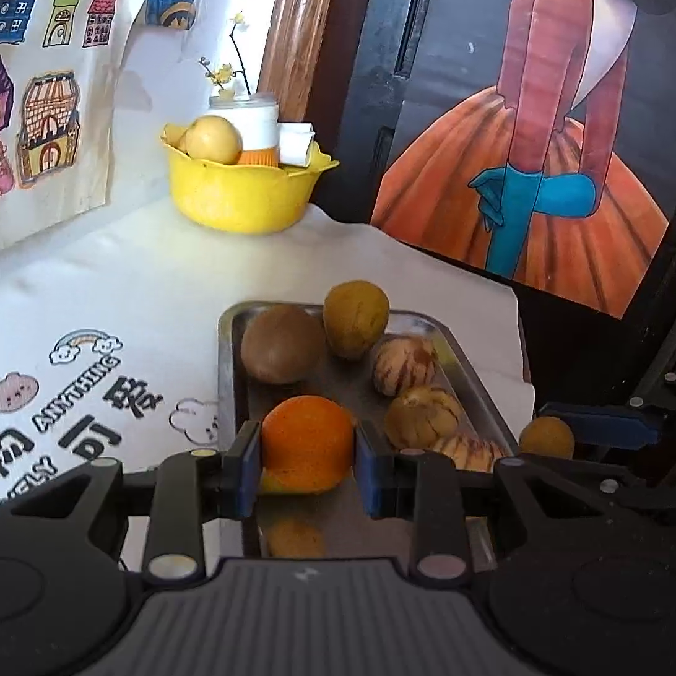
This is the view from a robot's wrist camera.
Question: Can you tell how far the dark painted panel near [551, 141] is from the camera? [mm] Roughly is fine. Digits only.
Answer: 701

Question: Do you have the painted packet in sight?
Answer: no

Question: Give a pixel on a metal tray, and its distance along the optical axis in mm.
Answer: [230, 364], 320 mm

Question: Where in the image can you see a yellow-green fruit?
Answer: [356, 317]

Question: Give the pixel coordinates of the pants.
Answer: no pants in this image

